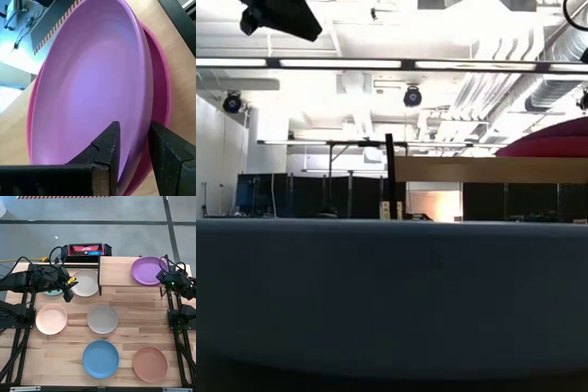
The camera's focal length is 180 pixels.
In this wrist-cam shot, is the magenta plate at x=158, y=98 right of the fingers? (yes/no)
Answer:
Yes.
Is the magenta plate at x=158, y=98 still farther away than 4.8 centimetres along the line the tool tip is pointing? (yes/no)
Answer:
No.
